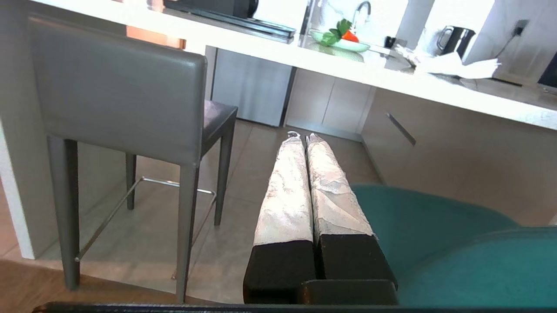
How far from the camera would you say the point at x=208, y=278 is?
103.1cm, roughly.
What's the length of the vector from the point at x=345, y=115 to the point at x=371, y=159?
Roughly 51.1cm.
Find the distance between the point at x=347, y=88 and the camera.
235.2cm or so.
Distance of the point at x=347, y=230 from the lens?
Around 8.4cm.
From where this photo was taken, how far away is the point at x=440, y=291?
About 29.2cm.
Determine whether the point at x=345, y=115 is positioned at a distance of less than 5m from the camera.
Yes.
